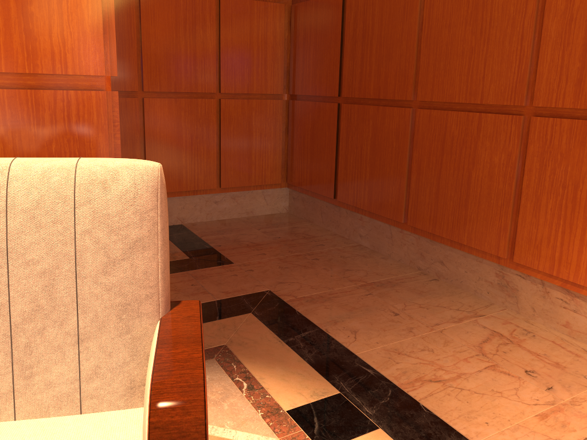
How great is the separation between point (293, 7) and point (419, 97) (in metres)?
1.73

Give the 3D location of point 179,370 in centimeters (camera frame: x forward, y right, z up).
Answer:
(100, -22, -34)

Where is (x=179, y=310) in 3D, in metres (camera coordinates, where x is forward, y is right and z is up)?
(1.32, -0.30, -0.29)

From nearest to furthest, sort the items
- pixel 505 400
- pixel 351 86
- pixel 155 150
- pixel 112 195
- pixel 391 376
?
pixel 112 195, pixel 505 400, pixel 391 376, pixel 351 86, pixel 155 150

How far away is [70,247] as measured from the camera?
118cm

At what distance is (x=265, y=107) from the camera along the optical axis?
442cm

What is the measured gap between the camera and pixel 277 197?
472cm

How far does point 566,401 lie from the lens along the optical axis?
6.41ft

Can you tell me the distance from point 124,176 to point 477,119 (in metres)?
2.14

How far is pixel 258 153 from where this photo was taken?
4.47 meters

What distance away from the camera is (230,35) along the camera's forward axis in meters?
4.13

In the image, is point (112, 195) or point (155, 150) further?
point (155, 150)

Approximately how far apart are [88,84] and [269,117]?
2.84m

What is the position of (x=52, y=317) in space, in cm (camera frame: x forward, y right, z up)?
(119, -56, -28)

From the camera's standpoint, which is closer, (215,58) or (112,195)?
(112,195)

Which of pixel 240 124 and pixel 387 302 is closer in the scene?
pixel 387 302

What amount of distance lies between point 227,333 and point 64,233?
137 centimetres

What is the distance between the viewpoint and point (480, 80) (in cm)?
274

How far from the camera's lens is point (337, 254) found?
3.62m

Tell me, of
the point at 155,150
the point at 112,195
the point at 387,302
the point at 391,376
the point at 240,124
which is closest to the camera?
the point at 112,195

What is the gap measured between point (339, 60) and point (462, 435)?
2.80 metres

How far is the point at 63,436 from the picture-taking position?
1.11 metres

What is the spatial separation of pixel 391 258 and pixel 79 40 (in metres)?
2.56
